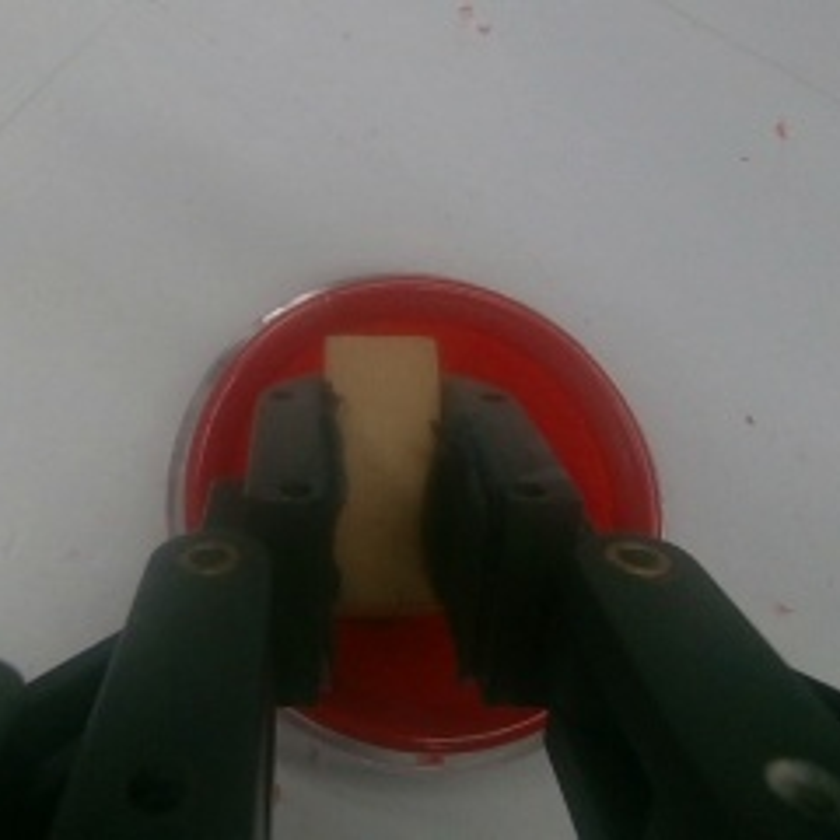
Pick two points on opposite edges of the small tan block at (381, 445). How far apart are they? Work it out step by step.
True span ≈ 3.6 cm
Opposite edges: (381, 337), (381, 617)
Span in pixels = 617 - 337 = 280 px
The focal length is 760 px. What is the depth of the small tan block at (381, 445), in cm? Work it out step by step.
Distance = focal length * true span / span in pixels = 760 * 3.6 / 280 = 9.8 cm
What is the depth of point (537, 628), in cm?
7.7
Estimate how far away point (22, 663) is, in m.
0.120
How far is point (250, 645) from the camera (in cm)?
6.1
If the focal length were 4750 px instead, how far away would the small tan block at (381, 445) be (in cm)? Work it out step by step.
Distance = focal length * true span / span in pixels = 4750 * 3.6 / 280 = 61.1 cm
